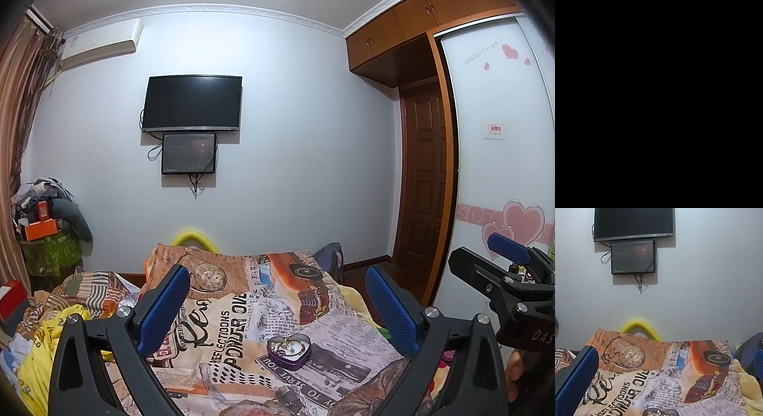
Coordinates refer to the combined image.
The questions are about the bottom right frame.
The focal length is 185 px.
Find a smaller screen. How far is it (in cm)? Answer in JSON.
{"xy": [633, 256], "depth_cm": 153.4}
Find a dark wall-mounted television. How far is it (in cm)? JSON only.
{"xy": [633, 215], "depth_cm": 149.1}
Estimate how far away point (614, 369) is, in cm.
72.6
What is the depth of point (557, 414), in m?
0.065
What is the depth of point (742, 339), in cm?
173.5
